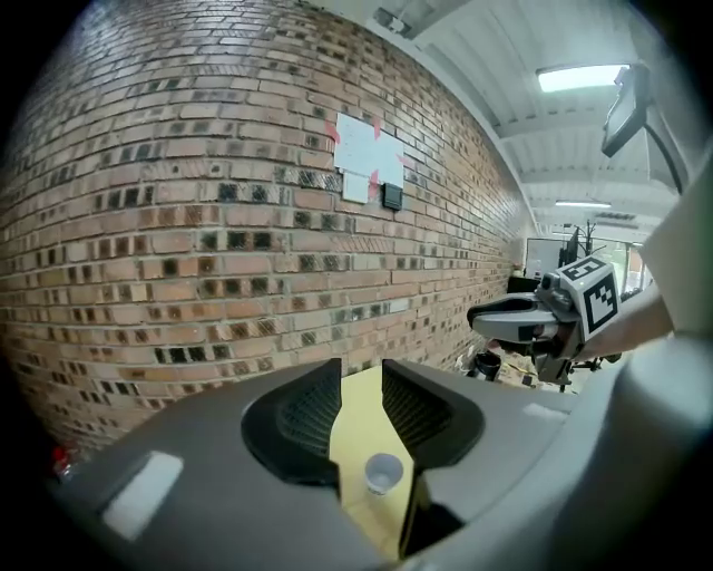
spatial distance pixel (474, 334) to the table at (359, 424): 1.368 m
pixel (250, 224) distance from pixel (325, 250): 0.221 m
the table at (359, 424) depth value: 0.395 m
pixel (293, 202) distance from lens: 0.420 m
viewer distance to pixel (474, 334): 1.292 m
range offset pixel (325, 183) behind pixel (250, 224): 0.082 m
